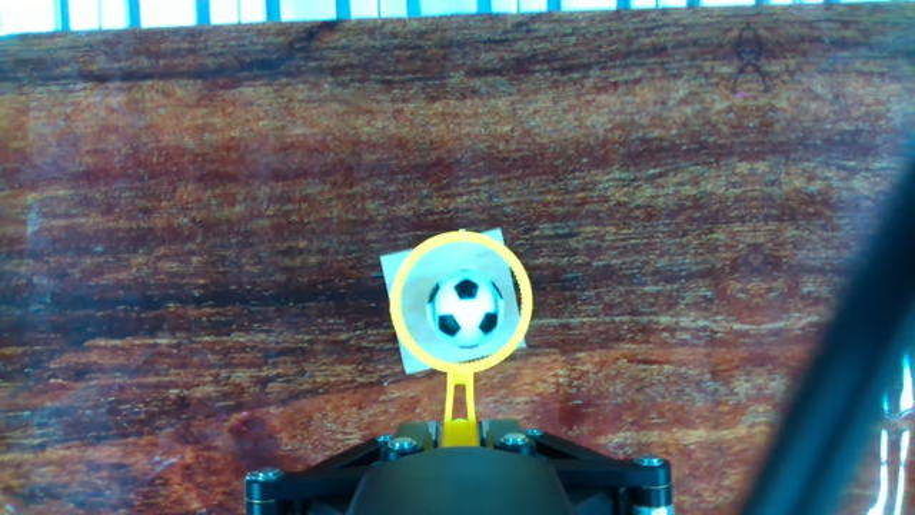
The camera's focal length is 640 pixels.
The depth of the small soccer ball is 27.8 centimeters.
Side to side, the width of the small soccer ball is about 3.4 centimeters.
